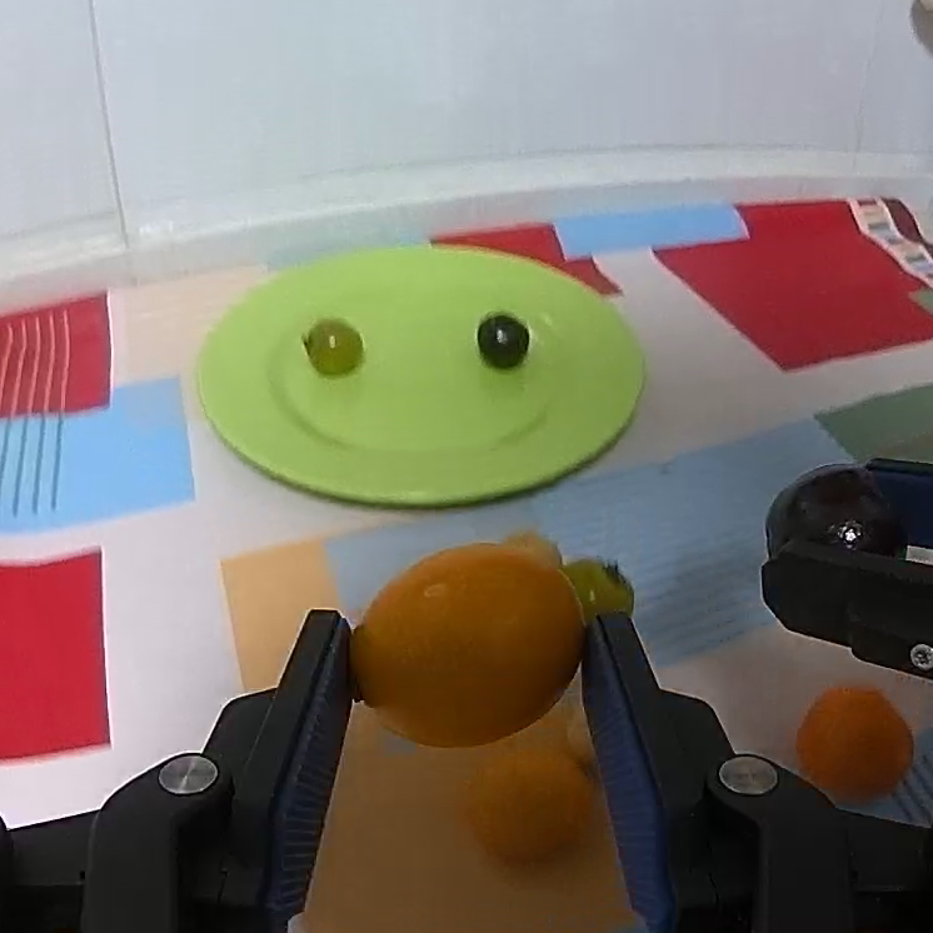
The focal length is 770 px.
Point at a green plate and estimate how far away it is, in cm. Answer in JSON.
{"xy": [552, 439], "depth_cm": 33.2}
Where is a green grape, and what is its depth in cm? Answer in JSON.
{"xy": [335, 348], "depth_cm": 36.9}
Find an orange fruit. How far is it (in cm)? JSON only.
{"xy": [470, 645], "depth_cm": 11.0}
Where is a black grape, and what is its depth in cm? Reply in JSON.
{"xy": [504, 342], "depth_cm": 37.8}
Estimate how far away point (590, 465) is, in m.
0.338
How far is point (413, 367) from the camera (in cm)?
38.9
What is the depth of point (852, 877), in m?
0.060
